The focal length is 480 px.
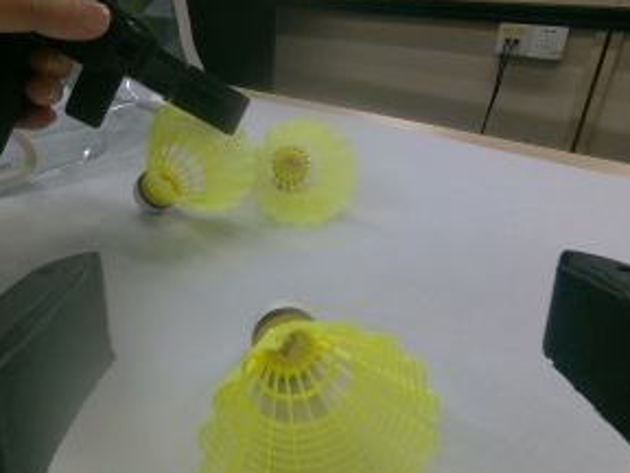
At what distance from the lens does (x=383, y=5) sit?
1.457 metres

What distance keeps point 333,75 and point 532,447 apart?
5.321ft

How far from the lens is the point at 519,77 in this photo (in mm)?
1346

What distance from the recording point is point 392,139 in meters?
0.439

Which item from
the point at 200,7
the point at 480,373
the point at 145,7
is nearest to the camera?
the point at 480,373

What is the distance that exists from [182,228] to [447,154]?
0.237m

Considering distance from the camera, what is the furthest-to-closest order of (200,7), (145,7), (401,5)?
(401,5)
(200,7)
(145,7)

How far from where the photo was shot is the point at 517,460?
158 millimetres

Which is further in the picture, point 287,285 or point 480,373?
point 287,285

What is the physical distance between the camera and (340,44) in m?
1.594

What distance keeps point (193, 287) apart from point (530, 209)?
0.736 ft

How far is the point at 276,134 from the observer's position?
0.943 feet

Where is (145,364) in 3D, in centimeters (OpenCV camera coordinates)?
(-6.8, 5.1, 18.6)

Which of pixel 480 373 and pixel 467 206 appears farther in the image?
pixel 467 206

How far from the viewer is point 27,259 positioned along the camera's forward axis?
0.247 meters

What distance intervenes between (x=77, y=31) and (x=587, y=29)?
4.407ft

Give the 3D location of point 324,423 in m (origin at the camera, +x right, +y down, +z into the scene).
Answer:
(0.003, 0.064, 0.162)

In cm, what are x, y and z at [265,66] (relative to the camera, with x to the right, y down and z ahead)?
(-12.9, -44.0, 122.7)

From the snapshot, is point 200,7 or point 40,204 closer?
point 40,204

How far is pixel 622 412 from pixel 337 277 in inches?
6.69

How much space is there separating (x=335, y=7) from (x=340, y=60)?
0.163 metres

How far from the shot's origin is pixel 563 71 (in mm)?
1282

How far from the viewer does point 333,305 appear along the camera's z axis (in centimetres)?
22.5
